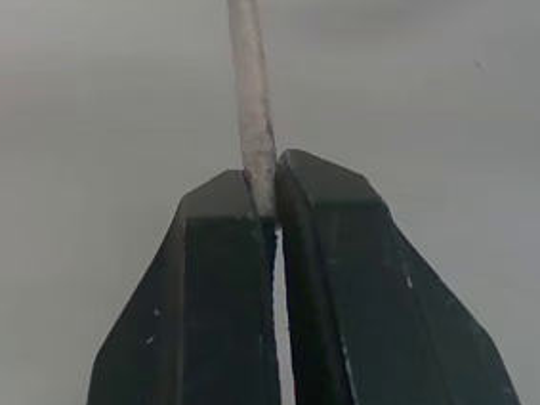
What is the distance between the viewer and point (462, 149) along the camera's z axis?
203 mm

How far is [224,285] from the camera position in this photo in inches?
2.77

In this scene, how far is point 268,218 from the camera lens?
8.8 cm

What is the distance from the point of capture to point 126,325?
0.234ft

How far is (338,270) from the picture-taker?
7.2cm

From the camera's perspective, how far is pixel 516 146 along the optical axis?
0.677 feet

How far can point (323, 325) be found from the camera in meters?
0.069

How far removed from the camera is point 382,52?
22.6 centimetres

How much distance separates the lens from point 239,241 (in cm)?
7.5
